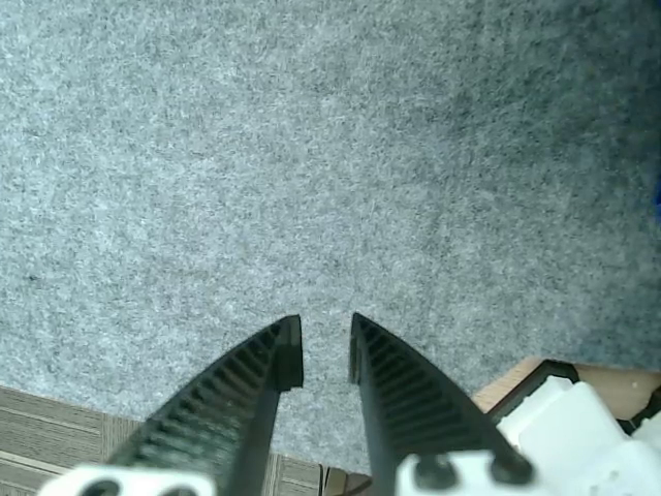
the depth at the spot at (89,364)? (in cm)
Depth: 27.7 centimetres.

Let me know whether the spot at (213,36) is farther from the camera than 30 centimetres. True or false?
false

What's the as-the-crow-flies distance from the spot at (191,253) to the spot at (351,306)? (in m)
Best guess: 0.089 metres.

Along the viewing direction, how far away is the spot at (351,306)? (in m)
Its depth is about 0.238 metres.

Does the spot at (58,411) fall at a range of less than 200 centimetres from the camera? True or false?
true

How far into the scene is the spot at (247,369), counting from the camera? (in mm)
That's 109 millimetres.

